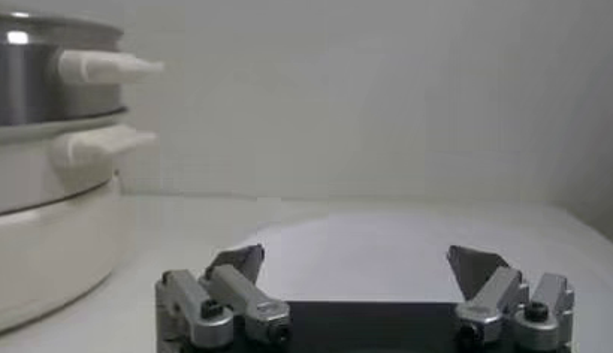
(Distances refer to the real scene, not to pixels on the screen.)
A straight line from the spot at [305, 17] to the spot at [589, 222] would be 0.51 metres long.
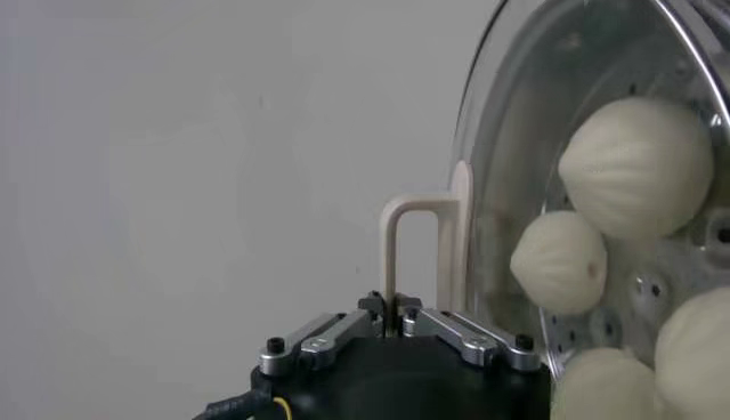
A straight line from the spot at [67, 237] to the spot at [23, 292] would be 0.11 metres long.
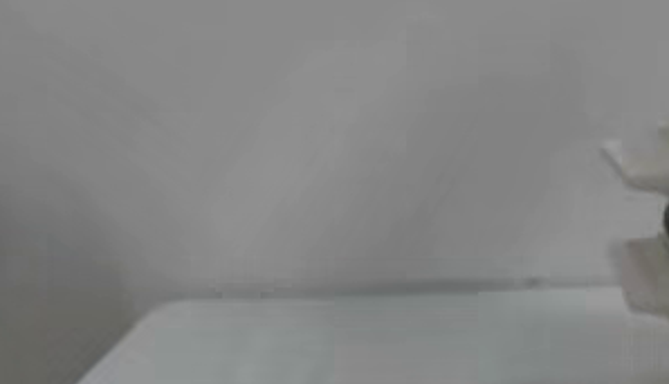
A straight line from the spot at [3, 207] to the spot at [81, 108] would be 0.13 metres long.
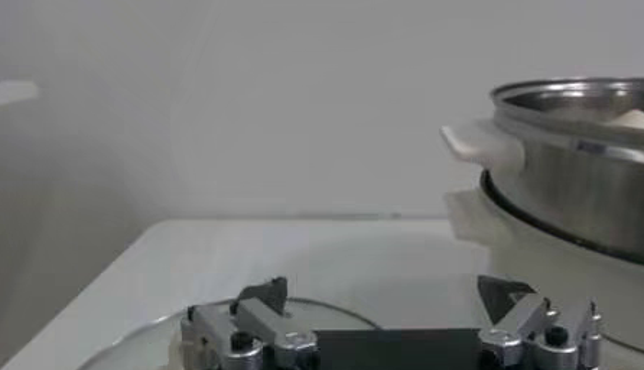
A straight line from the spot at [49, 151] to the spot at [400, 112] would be 0.51 metres long.
